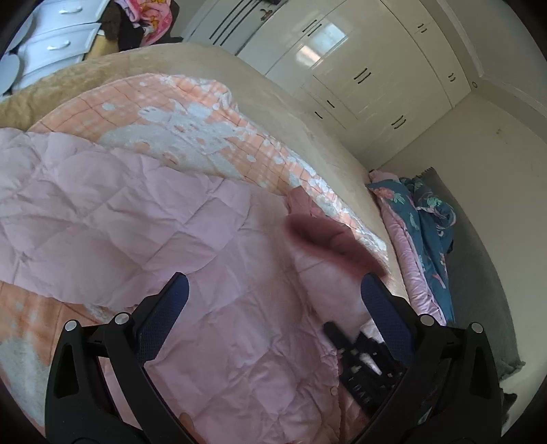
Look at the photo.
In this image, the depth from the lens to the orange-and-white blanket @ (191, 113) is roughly 37.9 cm.
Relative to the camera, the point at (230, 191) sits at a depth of 29.8 cm.
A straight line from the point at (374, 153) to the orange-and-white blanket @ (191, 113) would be 278.3 cm long.
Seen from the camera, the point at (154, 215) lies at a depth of 18.8 cm.
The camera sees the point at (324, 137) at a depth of 122.5 cm.
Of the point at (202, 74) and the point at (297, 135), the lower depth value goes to the point at (202, 74).
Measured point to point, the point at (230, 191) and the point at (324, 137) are 110.6 cm apart.
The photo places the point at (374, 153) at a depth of 257.6 cm.
